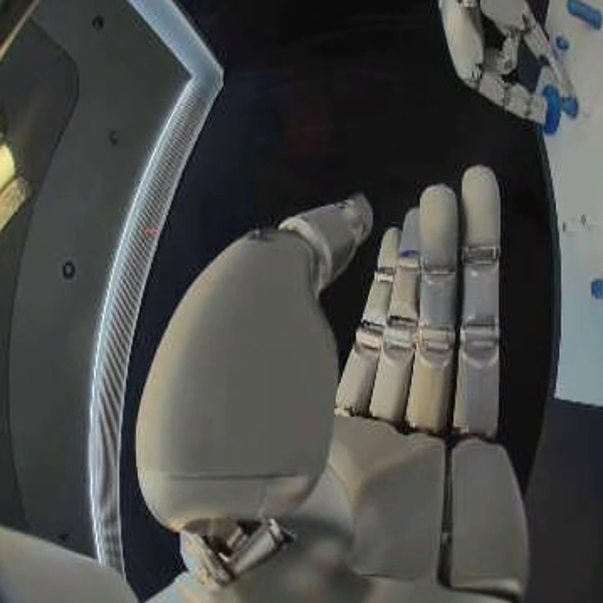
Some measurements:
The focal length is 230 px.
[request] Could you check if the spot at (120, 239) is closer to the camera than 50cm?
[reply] no
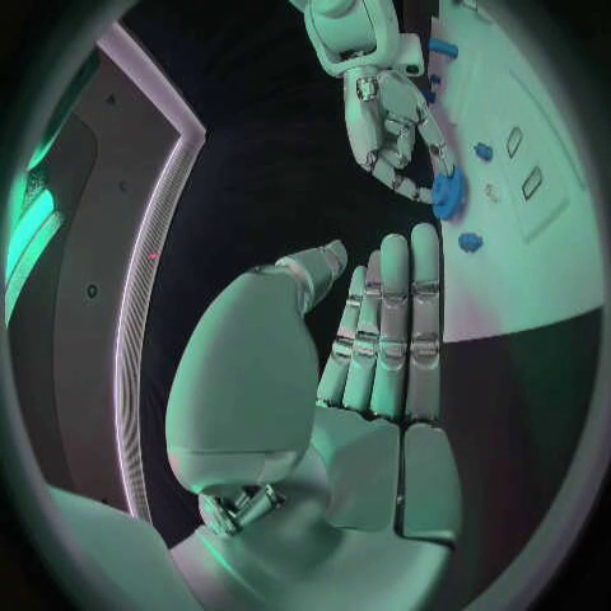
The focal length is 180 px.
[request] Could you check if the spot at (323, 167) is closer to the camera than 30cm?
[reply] no
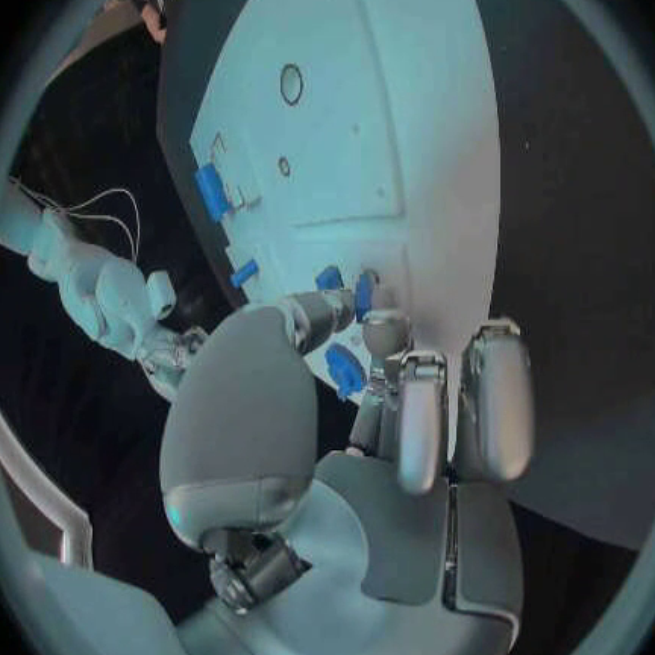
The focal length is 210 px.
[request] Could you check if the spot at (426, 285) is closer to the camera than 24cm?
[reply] yes
